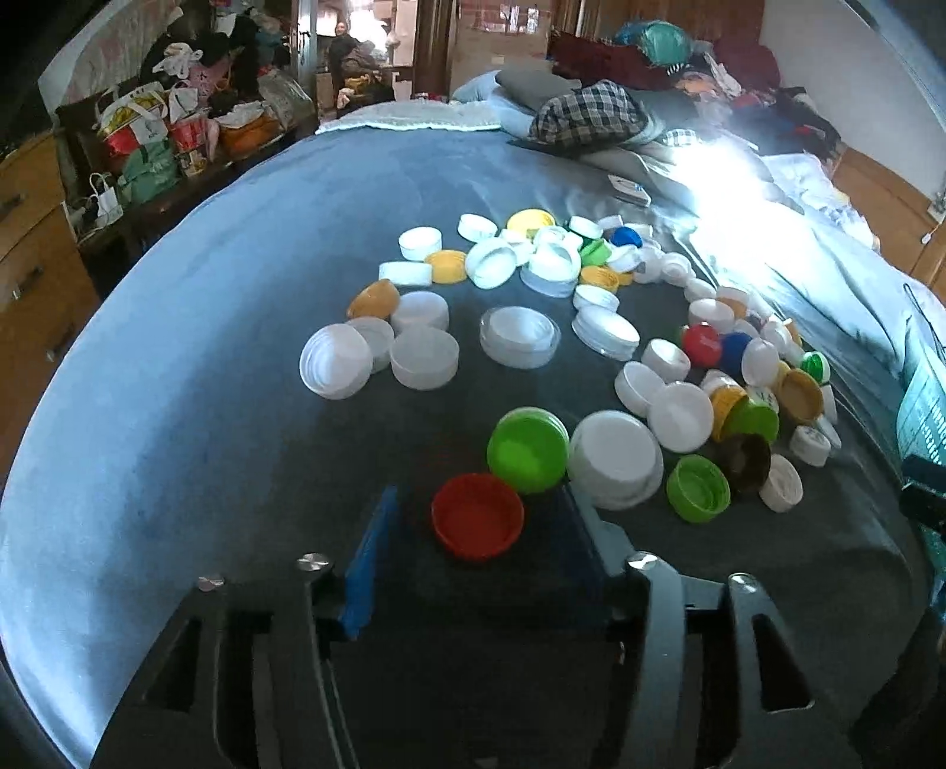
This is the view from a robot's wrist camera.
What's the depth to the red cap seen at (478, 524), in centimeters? Around 11.7 cm
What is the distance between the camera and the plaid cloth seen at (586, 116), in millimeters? Around 508 mm
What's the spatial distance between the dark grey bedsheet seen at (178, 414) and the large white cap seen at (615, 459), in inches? Around 7.8 in
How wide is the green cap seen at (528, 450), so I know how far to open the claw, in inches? Around 1.1 in
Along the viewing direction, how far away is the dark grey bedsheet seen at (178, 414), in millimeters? Around 134 mm
